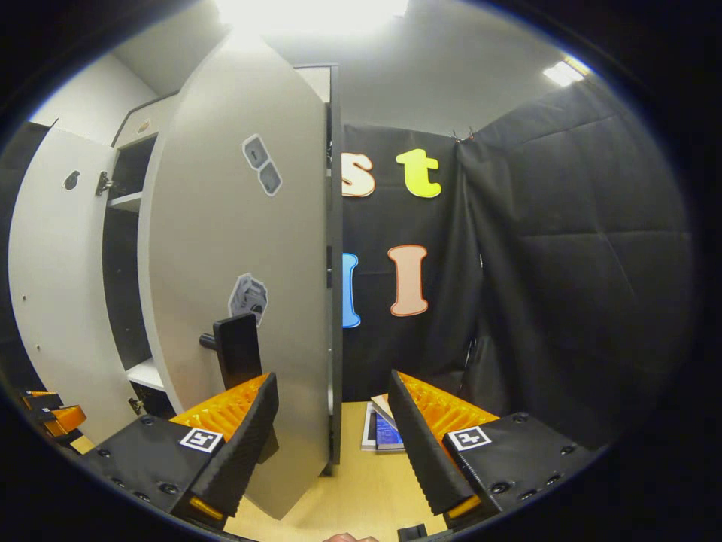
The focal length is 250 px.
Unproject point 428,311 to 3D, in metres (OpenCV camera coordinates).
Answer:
(0.266, 0.176, 0.901)

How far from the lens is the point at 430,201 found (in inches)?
36.55

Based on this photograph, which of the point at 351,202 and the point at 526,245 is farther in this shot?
the point at 351,202

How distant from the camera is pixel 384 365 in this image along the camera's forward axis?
85.5cm

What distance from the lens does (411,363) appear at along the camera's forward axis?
0.89m

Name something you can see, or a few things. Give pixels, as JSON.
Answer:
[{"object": "light wooden floor", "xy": [368, 485]}]

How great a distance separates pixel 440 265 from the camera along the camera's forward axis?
91.9 cm

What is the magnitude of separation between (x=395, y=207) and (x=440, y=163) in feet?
1.20

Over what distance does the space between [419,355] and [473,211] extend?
0.70 m

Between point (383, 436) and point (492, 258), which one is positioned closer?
point (383, 436)

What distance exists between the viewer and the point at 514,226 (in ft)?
2.25

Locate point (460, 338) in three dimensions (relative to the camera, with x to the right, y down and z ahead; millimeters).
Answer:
(422, 311, 903)

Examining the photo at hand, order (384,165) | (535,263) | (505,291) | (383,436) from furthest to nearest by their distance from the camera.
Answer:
1. (384,165)
2. (505,291)
3. (535,263)
4. (383,436)

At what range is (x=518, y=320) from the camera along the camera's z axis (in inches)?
27.04

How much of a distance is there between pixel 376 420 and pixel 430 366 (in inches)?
15.18

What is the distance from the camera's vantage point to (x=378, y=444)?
1.606 ft

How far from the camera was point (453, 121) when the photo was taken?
973mm

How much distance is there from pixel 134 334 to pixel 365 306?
29.21 inches
